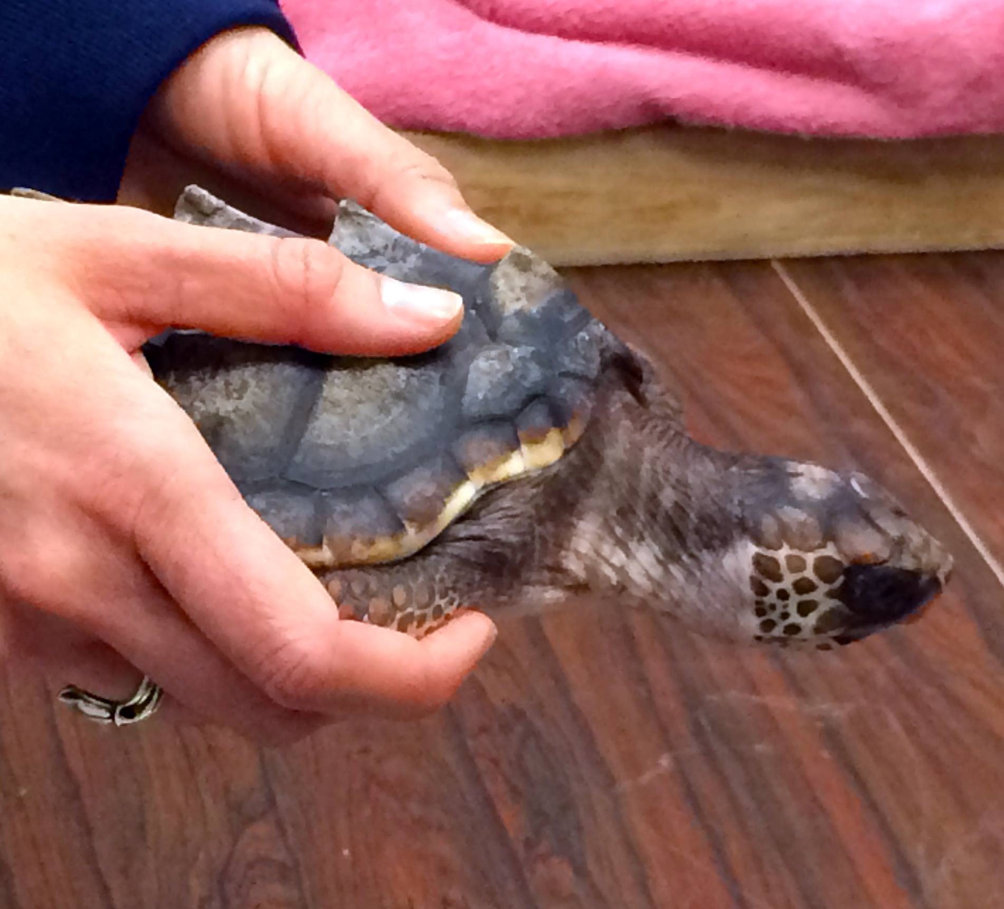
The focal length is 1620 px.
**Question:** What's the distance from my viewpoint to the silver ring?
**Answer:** Depth: 0.304 m.

